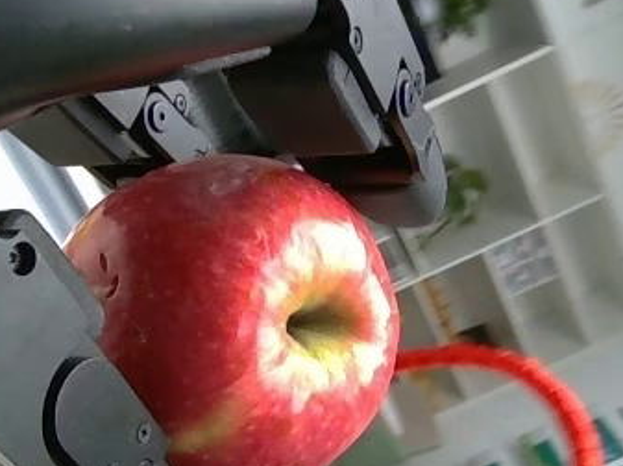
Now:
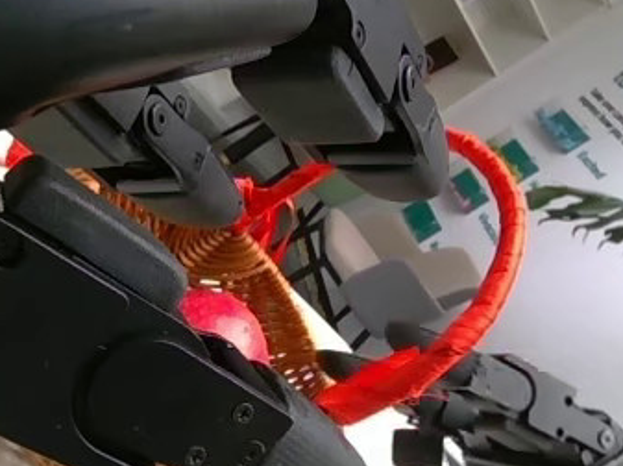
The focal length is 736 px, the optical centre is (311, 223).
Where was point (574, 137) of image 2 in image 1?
[611, 449]
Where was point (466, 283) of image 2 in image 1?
out of view
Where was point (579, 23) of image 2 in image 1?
[621, 334]
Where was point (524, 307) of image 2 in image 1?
out of view
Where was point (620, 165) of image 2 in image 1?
out of view
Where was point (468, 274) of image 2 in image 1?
out of view
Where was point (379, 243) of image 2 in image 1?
out of view
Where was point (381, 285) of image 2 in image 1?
out of view
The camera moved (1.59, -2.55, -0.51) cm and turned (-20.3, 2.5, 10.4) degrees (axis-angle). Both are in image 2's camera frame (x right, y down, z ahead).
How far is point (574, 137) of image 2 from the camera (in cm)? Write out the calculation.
In image 1: (611, 449)
Lens distortion: small
With the camera's turn undone = (611, 449) rotated by (20.3, -2.5, -10.4) degrees = (577, 130)
Shift in y = 130 − 137 = -7 px, too small to triangulate
Depth by eye ≈ 350.1 cm
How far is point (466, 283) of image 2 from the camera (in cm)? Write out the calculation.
In image 1: out of view, so can't triangulate
Depth by eye ≈ 296.4 cm
